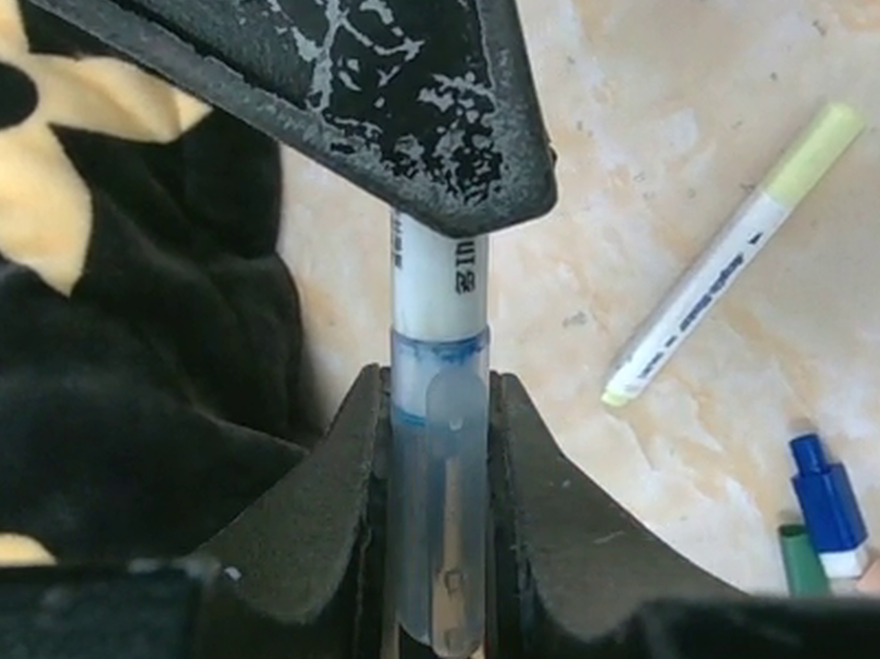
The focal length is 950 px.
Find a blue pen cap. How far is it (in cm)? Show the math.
Pixel: (824, 486)
Opposite edges: (805, 435), (843, 549)
Apparent span = √((843 − 805)² + (549 − 435)²) = 120 px
Actual span ≈ 3.4 cm
Depth = focal length × actual span / apparent span = 950 × 3.4 / 120 = 26.9 cm
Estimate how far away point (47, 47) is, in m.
0.38
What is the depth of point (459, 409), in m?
0.11
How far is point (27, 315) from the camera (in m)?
0.35
